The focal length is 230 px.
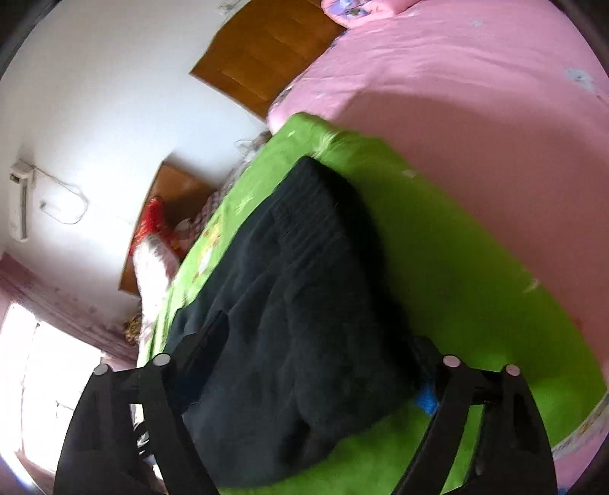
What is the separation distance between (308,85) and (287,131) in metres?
0.60

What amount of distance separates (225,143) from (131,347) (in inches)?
86.75

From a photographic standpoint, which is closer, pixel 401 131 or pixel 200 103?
pixel 401 131

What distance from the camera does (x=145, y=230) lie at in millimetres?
1403

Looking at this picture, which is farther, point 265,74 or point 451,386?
point 265,74

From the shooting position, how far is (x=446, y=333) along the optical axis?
112mm

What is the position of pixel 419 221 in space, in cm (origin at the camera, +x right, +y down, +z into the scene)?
(8.4, -2.3, 15.4)

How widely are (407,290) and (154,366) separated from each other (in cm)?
14.3

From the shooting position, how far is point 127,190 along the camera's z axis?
1.39 m

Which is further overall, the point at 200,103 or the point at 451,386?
the point at 200,103

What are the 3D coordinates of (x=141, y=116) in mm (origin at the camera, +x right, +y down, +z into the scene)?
(-1079, -921, 1095)

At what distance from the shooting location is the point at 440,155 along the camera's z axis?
24.0 cm

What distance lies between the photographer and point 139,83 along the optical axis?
940 millimetres

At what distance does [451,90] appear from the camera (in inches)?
10.16

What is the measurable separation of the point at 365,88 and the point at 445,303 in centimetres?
54.3

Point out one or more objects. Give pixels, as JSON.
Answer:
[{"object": "pants", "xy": [297, 289]}, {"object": "pink quilt", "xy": [475, 95]}]

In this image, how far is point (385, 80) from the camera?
0.41 m

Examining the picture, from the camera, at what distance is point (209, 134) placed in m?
1.34
